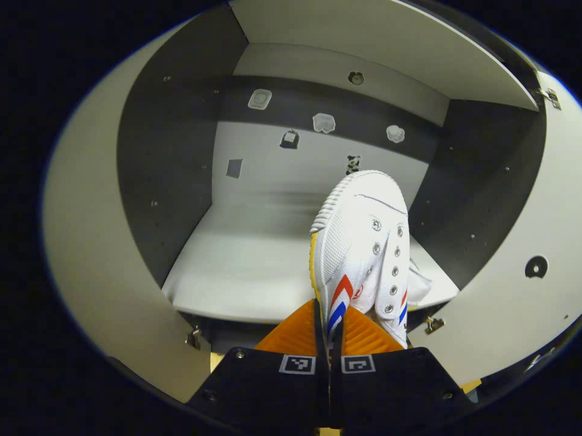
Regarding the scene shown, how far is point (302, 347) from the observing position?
0.077 metres

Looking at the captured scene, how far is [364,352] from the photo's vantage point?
0.068 meters

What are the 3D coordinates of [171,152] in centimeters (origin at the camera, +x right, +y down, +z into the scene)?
(-14.4, -8.4, 18.3)

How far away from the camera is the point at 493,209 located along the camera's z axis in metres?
0.184

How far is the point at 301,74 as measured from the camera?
0.239 metres

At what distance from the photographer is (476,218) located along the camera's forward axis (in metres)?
0.221

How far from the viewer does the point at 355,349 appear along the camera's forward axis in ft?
0.234

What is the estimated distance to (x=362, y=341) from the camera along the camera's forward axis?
3.04 inches

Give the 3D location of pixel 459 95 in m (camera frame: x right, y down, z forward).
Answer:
(0.300, -0.276, 0.185)

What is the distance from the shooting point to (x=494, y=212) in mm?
181

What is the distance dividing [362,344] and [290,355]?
1.54 inches

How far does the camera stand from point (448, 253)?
27.6 centimetres

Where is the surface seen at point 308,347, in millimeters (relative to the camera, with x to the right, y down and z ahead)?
(5, 73, 76)
